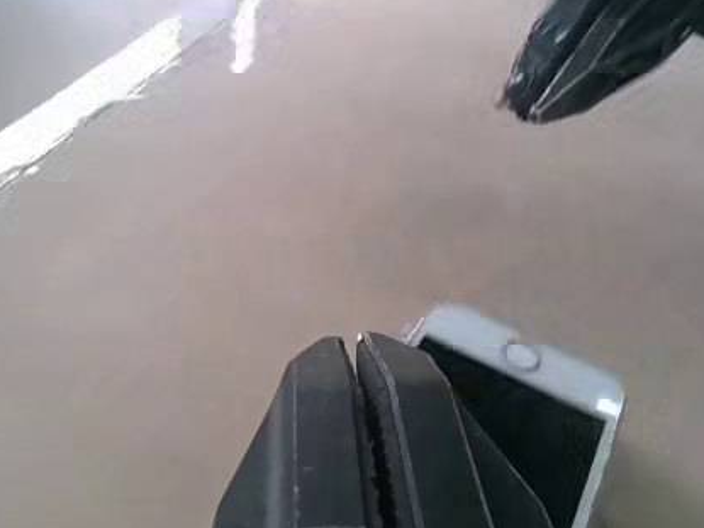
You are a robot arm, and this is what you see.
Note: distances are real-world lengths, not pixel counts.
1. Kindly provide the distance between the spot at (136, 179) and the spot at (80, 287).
0.056 metres
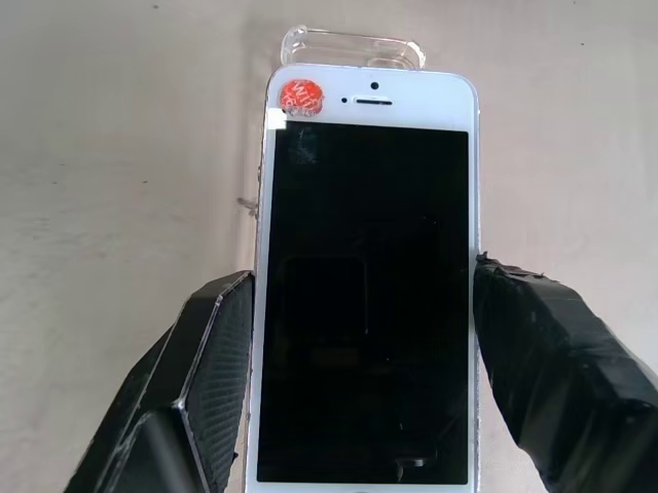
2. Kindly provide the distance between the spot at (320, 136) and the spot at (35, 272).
0.101 metres
